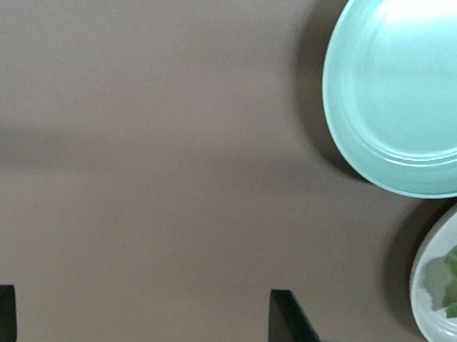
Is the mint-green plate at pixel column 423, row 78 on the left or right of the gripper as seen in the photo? From what I can see, right.
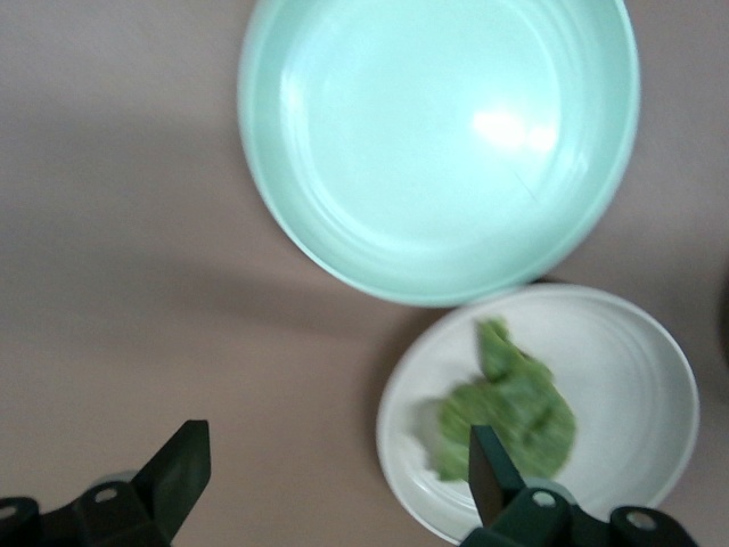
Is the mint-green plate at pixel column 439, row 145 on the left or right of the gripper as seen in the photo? From what I can see, right.
